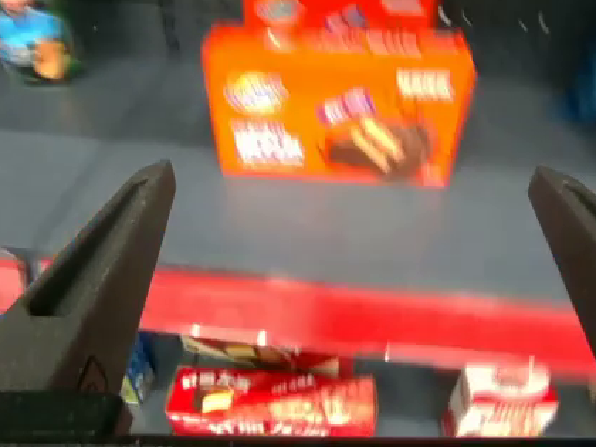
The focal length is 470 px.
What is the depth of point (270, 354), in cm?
63.7
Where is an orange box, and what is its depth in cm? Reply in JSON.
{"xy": [339, 107], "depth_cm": 32.2}
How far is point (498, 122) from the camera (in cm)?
44.0
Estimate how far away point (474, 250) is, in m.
0.31
